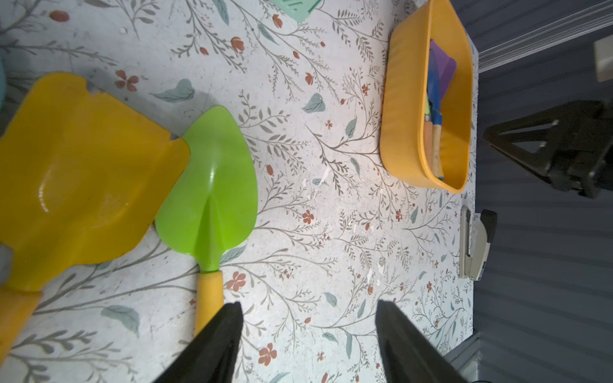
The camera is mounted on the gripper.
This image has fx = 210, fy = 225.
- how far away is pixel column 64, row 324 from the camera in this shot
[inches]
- about 4.6 in
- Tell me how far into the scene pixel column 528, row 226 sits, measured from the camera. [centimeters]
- about 51.7 cm
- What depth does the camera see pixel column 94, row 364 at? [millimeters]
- about 123 mm
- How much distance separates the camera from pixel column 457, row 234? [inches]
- about 18.6 in
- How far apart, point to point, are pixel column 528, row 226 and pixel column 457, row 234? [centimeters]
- about 20.9 cm
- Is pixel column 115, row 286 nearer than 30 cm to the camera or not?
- yep
